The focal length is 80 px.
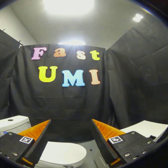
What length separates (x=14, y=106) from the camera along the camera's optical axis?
0.849 metres

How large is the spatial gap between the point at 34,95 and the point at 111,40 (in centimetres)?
350.9

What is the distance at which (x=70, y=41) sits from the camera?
10.014 ft

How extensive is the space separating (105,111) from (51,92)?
2.897ft

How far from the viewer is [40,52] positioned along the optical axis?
1.337m

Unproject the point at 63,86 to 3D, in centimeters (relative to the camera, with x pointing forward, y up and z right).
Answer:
(117.9, -5.0, -30.1)

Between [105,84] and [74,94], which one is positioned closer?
[74,94]

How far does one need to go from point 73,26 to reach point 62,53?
189.4cm

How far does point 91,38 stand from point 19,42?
2.683 m

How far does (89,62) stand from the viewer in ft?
4.776

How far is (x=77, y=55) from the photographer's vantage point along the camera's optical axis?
1.482 meters

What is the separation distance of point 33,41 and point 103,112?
387.5cm

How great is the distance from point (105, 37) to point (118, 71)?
2484mm

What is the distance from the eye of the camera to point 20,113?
2.837 ft

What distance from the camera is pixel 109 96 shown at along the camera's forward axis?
115.8 cm

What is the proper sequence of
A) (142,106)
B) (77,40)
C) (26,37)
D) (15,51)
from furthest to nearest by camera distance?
(77,40) → (26,37) → (15,51) → (142,106)

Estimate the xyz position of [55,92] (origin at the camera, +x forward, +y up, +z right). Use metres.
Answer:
(1.124, -0.148, -0.405)

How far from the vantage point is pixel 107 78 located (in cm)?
135.3

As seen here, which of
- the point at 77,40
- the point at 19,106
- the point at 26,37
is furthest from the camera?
the point at 77,40

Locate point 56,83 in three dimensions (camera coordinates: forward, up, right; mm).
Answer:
(1183, 15, -416)

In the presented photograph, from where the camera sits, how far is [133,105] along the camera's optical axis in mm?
821

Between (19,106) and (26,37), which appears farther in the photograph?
(26,37)
